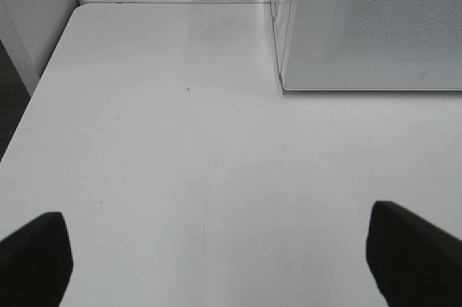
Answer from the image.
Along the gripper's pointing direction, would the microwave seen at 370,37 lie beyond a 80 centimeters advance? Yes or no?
no
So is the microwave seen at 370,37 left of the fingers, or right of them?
right
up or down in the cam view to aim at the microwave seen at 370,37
up
